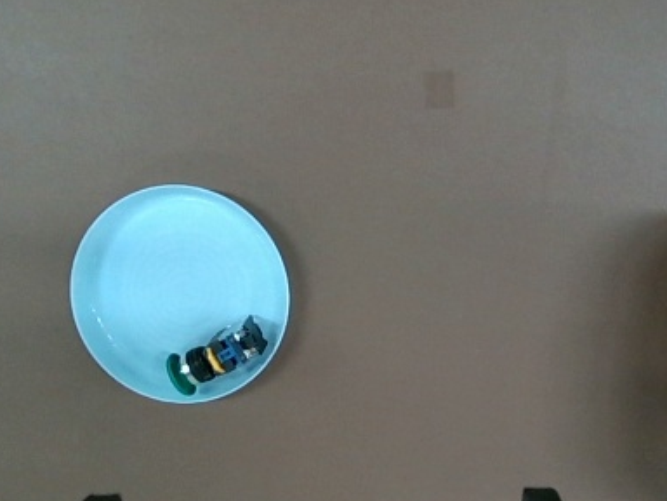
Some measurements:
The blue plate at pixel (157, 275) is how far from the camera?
Around 58.4 cm.
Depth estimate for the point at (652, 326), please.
Around 54.9 cm.
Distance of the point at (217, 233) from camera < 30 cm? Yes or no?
No.
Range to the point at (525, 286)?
Around 55.5 cm.
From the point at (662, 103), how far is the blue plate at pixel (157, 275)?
Around 44.1 cm.
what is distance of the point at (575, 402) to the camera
Around 56.4 cm.
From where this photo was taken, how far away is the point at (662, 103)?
Around 52.4 cm.
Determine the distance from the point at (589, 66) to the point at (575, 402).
Around 27.9 cm.
